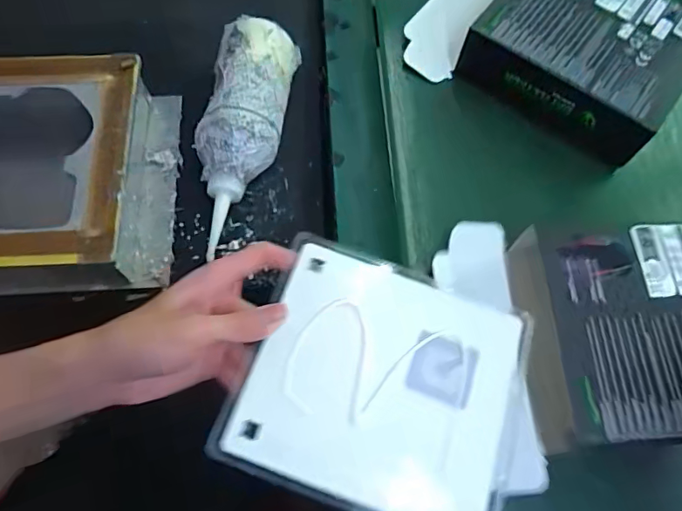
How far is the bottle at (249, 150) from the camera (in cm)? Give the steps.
Edges: (273, 20), (206, 260)
Real span ≈ 22.2 cm
Apparent span = sqrt((273 - 206)^2 + (260 - 20)^2) = 249 px
Focal length ≈ 500 px
Depth = focal length * real span / apparent span = 500 * 22.2 / 249 = 44.6 cm
